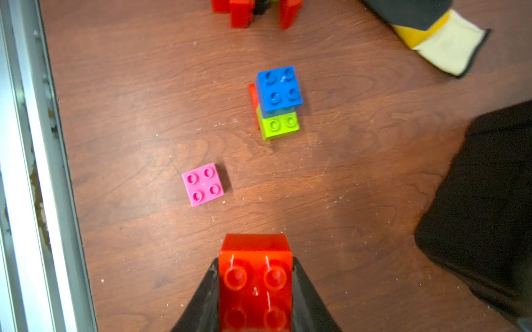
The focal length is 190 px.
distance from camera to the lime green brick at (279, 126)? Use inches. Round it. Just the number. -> 7
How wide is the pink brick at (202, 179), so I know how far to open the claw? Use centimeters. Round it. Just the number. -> 3
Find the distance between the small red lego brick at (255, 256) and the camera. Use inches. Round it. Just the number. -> 3
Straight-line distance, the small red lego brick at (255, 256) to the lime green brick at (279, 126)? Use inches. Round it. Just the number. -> 4
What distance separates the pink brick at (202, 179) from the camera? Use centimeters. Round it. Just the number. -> 18
